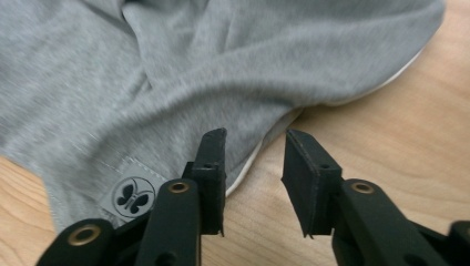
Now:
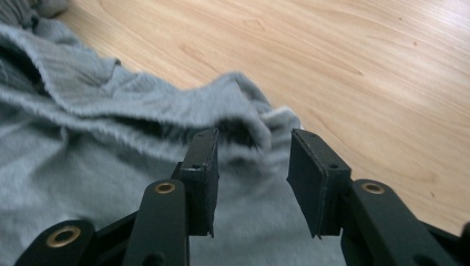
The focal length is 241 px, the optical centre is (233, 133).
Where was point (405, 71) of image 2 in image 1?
out of view
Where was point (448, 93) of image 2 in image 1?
out of view
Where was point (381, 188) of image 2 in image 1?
on the gripper
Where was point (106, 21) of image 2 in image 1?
out of view
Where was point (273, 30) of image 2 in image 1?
out of view
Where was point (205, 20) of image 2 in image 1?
out of view
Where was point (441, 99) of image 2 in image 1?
out of view
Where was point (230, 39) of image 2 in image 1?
out of view
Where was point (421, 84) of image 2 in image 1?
out of view
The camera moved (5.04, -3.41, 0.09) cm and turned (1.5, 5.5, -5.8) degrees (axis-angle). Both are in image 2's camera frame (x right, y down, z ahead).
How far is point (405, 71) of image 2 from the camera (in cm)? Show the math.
Match in image 1: out of view, so can't triangulate
Depth by eye ≈ 20.6 cm
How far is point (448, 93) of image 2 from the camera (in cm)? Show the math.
Match in image 1: out of view, so can't triangulate
Depth by eye ≈ 20.0 cm
